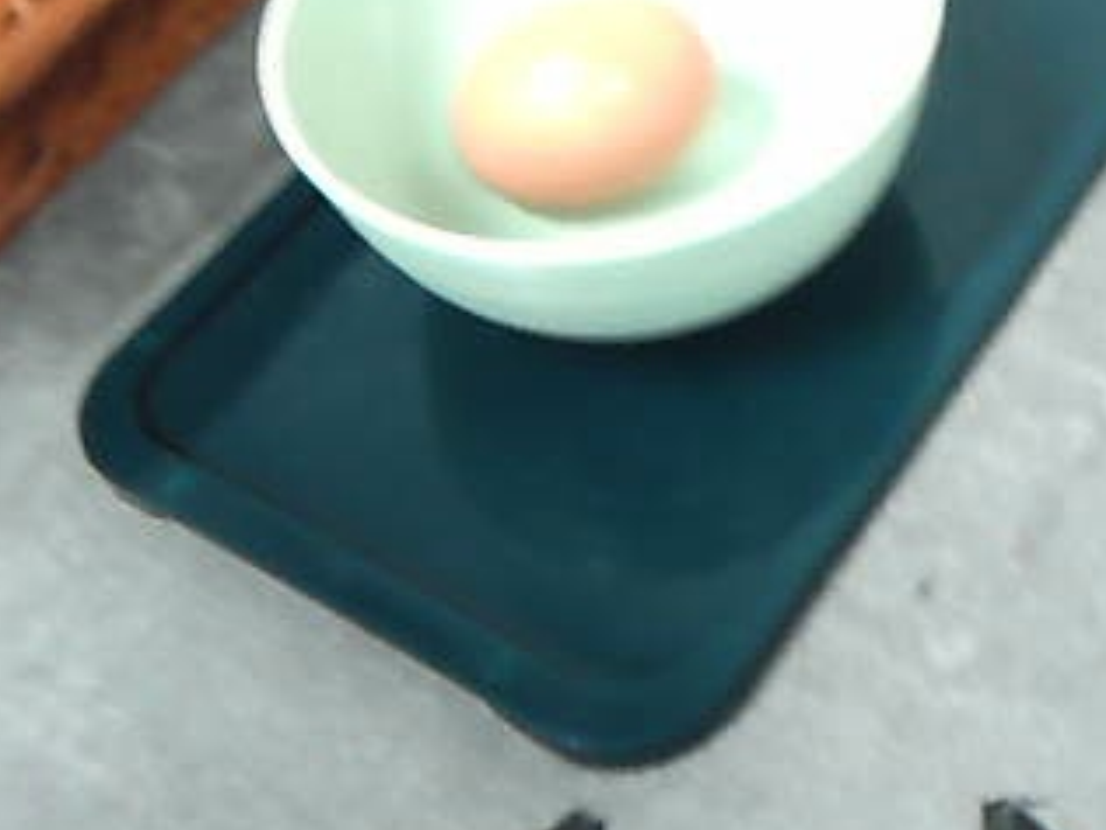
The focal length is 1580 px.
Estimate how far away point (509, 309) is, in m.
0.301
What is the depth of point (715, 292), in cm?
30.0
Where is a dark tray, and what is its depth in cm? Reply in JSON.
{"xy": [589, 527], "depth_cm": 31.7}
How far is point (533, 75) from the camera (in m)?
0.333
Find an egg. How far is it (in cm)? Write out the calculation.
Location: (582, 106)
Edges: (471, 165), (697, 39)
Apparent span = √((697 - 471)² + (165 - 39)²) = 259 px
Actual span ≈ 5.5 cm
Distance from the camera = focal length × actual span / apparent span = 1580 × 5.5 / 259 = 33.6 cm
